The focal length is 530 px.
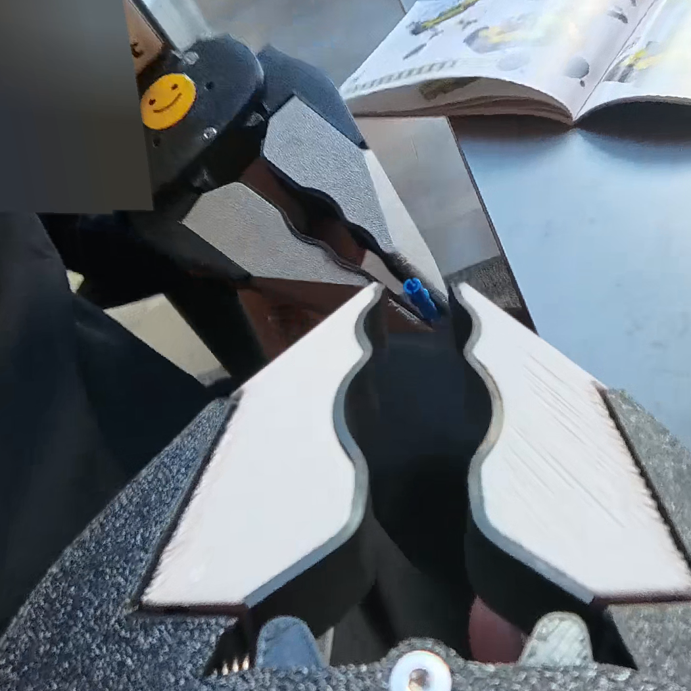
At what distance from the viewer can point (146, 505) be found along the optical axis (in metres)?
0.08

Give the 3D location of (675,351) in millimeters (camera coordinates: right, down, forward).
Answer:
(106, 2, 155)

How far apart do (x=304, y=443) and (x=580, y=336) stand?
12.6cm

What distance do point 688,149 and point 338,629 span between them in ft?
0.83

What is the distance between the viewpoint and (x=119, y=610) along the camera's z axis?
0.07 meters

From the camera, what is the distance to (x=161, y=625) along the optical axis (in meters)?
0.07

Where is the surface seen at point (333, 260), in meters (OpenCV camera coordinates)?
(-0.002, -0.028, 0.174)

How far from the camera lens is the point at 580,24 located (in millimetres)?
253

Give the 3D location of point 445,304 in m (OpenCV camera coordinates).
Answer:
(0.033, -0.013, 0.163)

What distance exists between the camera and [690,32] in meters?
0.22

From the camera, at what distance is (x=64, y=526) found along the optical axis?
19.3cm

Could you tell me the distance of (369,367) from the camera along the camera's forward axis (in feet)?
0.34

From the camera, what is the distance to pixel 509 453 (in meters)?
0.08

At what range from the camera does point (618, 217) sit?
19.6cm
